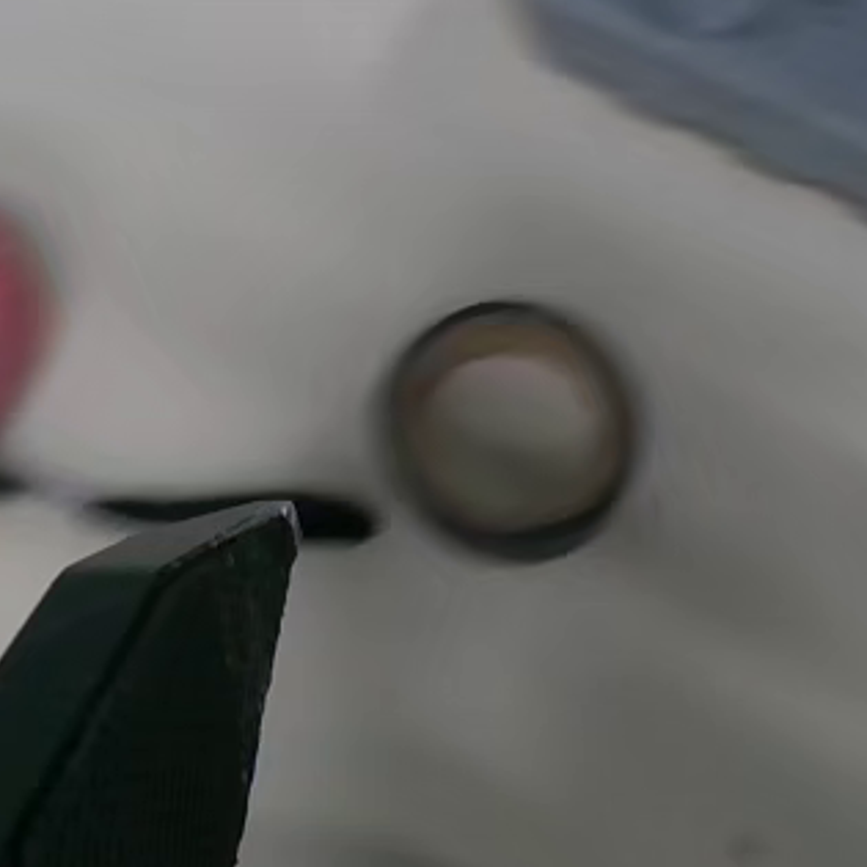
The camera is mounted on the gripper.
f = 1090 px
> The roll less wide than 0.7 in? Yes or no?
no
